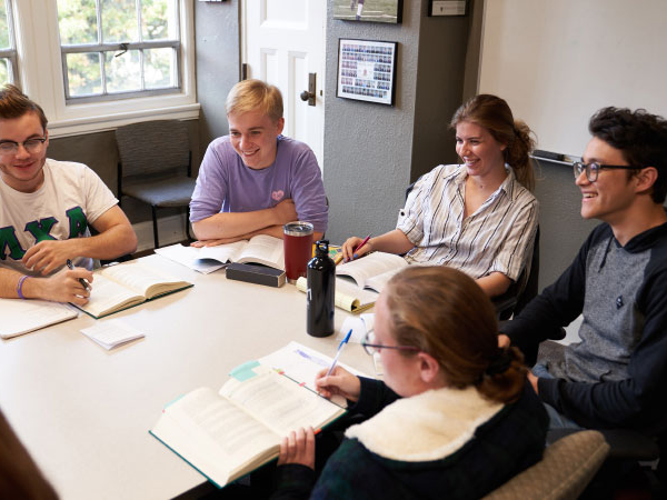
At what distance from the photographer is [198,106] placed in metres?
4.48

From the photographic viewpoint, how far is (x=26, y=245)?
2.12 metres

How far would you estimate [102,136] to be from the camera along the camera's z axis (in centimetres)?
406

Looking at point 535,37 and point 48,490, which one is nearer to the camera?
point 48,490

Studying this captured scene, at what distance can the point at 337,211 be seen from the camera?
12.5 ft

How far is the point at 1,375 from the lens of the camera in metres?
1.48

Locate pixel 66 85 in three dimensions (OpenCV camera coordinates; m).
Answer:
(-1.60, -0.99, 3.94)

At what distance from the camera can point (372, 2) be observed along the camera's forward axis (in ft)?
10.7

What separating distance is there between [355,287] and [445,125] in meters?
1.66

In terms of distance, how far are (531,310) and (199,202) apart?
1186 mm

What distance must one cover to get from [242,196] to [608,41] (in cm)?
165

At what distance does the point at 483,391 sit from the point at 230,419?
521mm

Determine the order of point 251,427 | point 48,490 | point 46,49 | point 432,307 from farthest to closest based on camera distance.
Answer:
1. point 46,49
2. point 251,427
3. point 432,307
4. point 48,490

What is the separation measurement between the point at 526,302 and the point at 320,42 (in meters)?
2.09

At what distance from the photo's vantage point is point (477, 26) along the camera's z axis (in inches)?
129

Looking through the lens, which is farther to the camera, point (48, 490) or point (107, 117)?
point (107, 117)

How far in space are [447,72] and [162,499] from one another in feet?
8.85

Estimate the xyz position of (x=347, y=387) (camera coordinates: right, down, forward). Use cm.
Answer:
(3, 29, 143)

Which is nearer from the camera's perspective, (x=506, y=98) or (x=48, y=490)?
(x=48, y=490)

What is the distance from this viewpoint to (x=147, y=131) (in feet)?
13.7

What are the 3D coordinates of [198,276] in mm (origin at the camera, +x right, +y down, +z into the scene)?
(-422, 82, 2072)

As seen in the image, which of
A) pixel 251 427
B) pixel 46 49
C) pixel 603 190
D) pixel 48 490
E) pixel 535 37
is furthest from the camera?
pixel 46 49

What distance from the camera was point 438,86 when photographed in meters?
3.31
